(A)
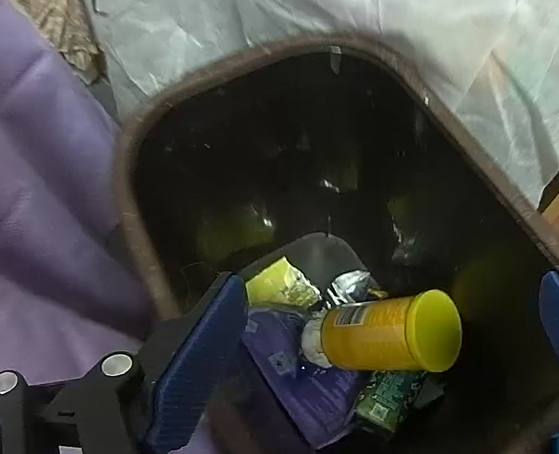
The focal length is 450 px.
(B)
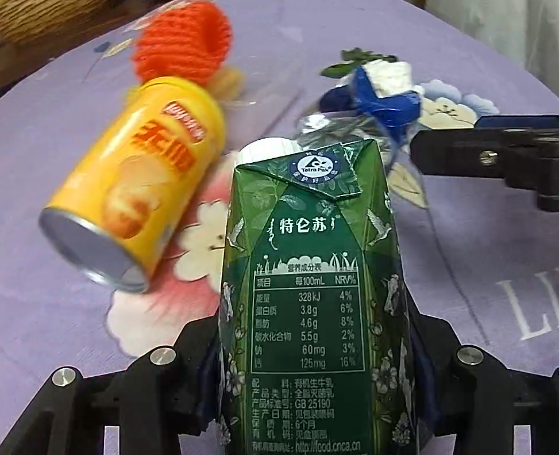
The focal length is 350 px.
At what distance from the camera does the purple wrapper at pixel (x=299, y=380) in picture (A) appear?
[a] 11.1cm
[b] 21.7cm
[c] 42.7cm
[c]
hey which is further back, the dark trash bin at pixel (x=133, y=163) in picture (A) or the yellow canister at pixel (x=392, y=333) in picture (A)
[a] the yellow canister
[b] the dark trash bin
[a]
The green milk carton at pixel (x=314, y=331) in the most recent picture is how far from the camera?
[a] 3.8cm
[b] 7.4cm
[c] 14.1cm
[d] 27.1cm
[b]
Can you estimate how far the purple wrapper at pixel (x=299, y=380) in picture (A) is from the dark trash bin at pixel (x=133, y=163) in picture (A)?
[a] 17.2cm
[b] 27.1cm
[b]
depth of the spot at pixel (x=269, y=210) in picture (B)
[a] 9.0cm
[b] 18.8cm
[a]
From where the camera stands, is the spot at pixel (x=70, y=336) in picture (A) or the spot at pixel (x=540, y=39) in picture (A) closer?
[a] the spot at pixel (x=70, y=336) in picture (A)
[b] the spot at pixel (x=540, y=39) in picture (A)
[a]
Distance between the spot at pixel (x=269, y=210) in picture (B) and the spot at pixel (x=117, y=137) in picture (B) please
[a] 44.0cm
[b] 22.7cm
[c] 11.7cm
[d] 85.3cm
[c]
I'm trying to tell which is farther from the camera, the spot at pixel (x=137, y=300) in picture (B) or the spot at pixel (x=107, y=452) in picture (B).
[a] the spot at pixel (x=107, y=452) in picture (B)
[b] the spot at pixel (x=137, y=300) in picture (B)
[b]
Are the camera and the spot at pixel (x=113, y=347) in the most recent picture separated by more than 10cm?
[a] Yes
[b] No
[a]
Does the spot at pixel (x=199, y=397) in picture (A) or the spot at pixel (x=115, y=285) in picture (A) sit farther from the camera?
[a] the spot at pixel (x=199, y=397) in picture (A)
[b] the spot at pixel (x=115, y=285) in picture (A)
[b]
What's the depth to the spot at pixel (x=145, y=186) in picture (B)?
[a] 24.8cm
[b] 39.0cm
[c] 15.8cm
[c]
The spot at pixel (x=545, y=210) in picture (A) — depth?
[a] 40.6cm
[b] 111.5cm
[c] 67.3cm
[a]
